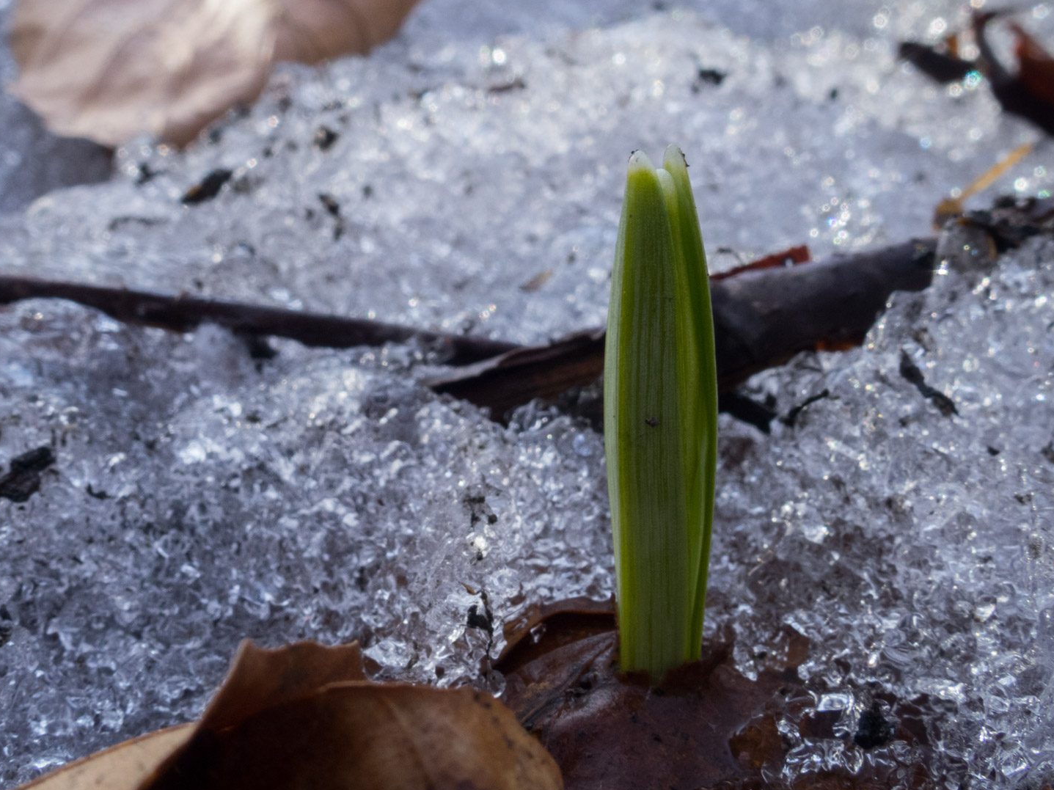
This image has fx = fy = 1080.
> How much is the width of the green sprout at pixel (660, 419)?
0.9 centimetres.
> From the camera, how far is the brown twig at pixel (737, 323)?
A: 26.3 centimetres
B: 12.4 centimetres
B
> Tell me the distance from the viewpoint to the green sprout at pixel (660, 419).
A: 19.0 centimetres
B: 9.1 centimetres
B
